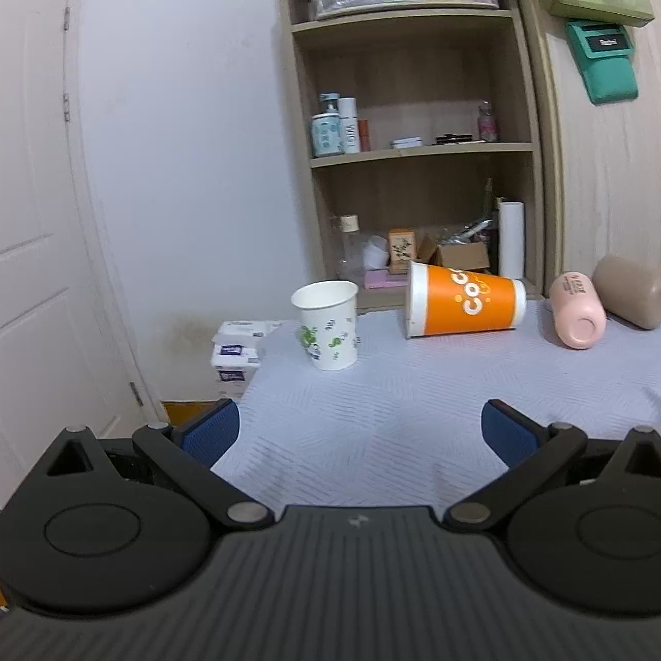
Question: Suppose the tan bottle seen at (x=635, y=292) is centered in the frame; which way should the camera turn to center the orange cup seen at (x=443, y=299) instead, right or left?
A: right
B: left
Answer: B: left

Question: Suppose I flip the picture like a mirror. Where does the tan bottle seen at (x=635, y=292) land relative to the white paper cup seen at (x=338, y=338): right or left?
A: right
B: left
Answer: B: left

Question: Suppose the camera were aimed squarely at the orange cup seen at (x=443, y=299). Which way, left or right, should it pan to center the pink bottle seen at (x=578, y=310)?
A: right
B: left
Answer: A: right

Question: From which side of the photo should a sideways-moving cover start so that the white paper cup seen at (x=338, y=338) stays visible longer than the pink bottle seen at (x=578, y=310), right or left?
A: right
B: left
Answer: A: right

